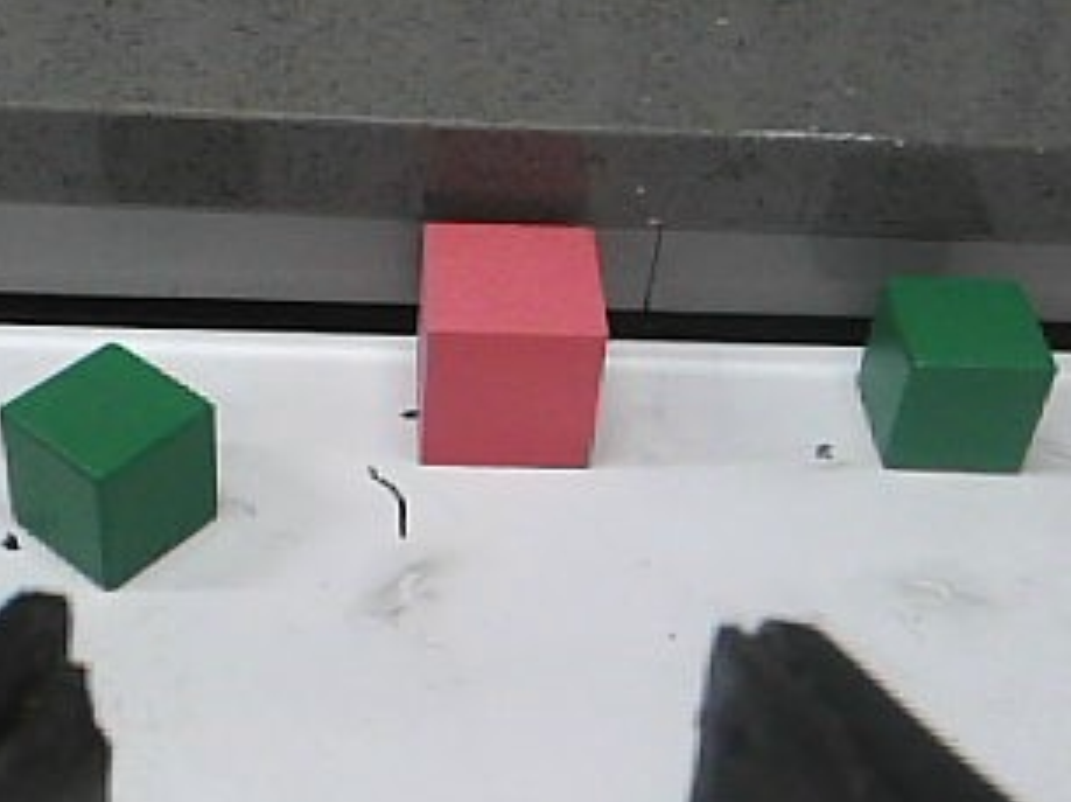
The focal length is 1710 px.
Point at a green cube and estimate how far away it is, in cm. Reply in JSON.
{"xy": [113, 446], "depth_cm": 51.9}
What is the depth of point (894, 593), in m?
0.554
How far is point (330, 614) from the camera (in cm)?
53.5
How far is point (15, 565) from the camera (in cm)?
54.6
